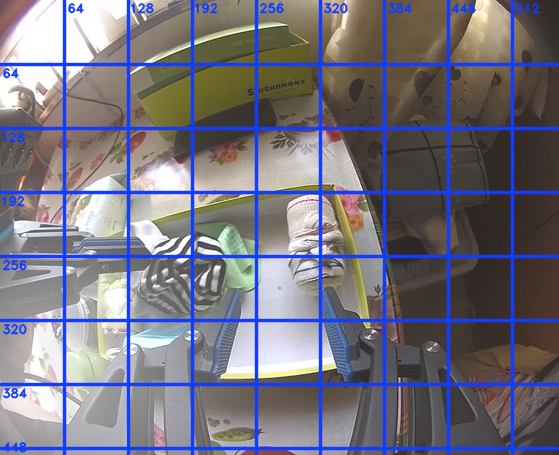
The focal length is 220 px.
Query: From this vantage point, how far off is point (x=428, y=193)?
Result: about 39.2 centimeters
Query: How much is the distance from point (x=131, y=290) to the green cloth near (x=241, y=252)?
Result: about 13.5 centimeters
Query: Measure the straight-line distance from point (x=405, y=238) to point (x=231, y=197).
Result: about 44.1 centimeters
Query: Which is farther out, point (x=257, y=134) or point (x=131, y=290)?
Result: point (x=257, y=134)
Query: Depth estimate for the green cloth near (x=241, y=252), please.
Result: about 19.6 centimeters
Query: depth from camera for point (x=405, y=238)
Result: about 47.3 centimeters
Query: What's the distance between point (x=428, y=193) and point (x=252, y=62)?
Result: about 43.4 centimeters
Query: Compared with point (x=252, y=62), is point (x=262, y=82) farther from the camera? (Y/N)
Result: Y
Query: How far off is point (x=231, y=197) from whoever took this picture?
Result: about 24.0 centimeters
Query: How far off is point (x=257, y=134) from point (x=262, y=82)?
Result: about 9.6 centimeters
